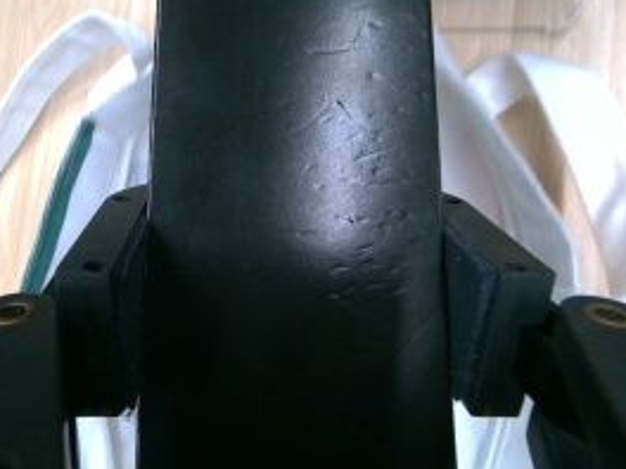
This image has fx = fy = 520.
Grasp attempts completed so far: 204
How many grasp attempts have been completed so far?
204 grasp attempts
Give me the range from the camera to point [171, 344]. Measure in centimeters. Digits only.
8.5
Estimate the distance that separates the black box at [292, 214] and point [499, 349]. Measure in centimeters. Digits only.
3.9
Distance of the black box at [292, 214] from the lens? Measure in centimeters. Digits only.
9.0
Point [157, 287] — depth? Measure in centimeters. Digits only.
8.6
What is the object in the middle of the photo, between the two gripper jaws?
It is a black, flat-faced, box-like object with a smooth surface.
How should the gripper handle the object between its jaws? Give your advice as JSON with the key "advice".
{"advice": "Grip it evenly on its two opposite sides and lift slowly, making sure it doesn't catch on the fabric underneath."}
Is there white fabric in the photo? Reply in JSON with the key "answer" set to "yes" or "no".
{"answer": "yes"}
